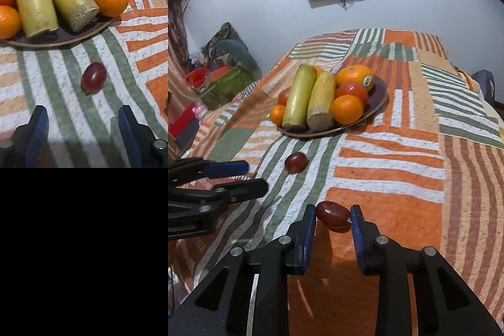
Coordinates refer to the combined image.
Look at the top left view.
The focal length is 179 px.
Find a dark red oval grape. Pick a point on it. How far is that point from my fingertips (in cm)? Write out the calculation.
Where the fingertips would meet: at (83, 110), depth ≈ 13.1 cm
Dark red oval grape: at (93, 74), depth ≈ 14.9 cm
Forward = object depth - fingertip depth = 14.9 - 13.1 = 1.8 cm
Right of the fingertips ≈ 0.8 cm
Down from the fingertips ≈ -2.6 cm
Straight-line distance = √(forward² + right² + down²) = √(1.8² + 0.8² + (-2.6)²) = 3.3 cm
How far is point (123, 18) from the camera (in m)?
0.209
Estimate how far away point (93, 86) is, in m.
0.148
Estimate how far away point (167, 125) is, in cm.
14.2
